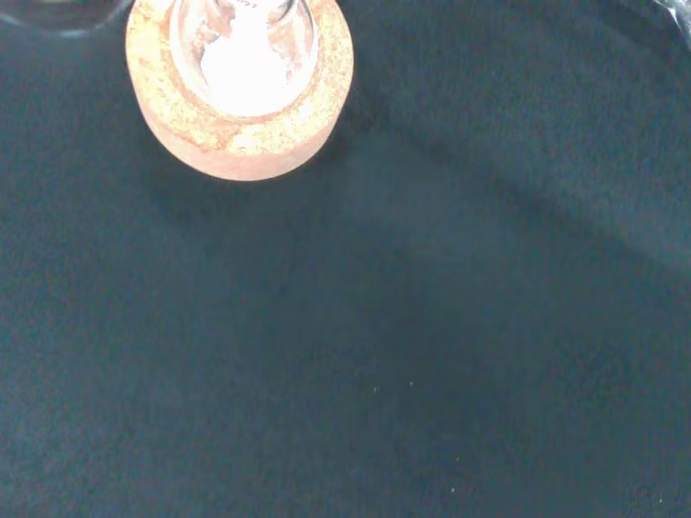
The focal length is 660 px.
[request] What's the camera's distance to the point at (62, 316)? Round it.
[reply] ~23 centimeters
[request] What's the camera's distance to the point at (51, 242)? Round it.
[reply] ~23 centimeters
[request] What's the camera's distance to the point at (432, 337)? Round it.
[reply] ~26 centimeters
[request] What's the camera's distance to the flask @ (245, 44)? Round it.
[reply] ~21 centimeters
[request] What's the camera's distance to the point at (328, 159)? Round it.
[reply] ~26 centimeters
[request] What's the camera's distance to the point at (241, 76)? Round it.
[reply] ~22 centimeters
